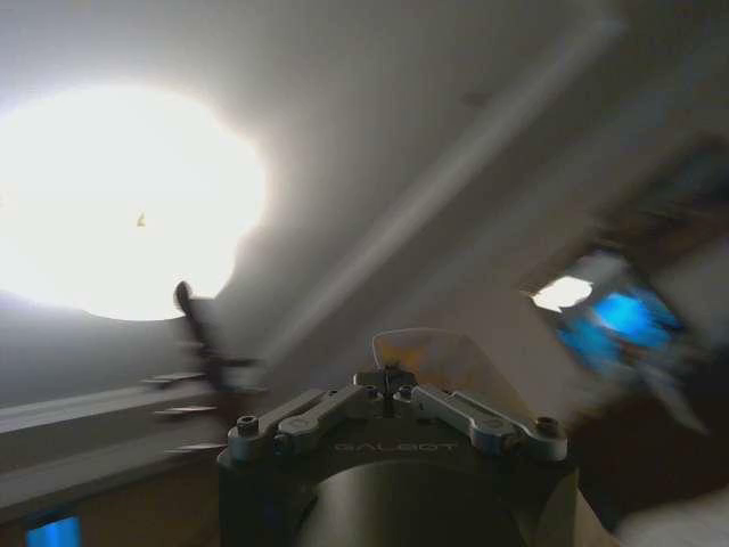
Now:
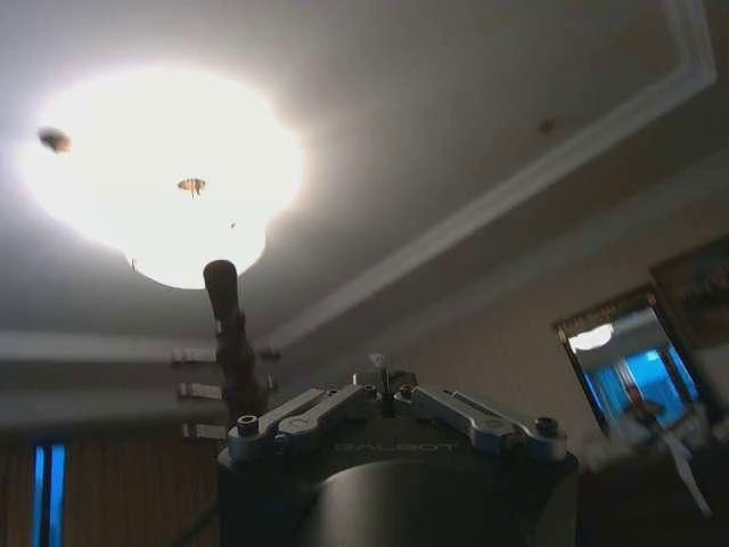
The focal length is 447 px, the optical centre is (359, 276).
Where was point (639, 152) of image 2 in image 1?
[570, 109]
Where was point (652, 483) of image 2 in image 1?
[647, 418]
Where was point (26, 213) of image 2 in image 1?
out of view
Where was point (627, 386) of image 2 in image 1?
[606, 334]
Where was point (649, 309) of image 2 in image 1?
[612, 255]
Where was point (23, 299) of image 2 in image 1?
out of view
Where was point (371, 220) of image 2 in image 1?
[332, 222]
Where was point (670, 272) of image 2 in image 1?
[623, 217]
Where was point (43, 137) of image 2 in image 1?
out of view
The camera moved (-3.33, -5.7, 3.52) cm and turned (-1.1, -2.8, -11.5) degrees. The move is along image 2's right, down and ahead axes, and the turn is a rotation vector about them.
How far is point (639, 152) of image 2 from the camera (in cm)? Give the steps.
Same point in image 1: (570, 109)
Lens distortion: small
Without the rotation = (570, 109) rotated by (1.1, 2.8, 11.5) degrees = (630, 144)
Disparity in x = 630 - 639 = -9 px, too small to triangulate
Estimated depth: about 263.6 cm
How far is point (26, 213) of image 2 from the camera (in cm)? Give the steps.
Same point in image 1: out of view, so can't triangulate
Estimated depth: about 198.8 cm
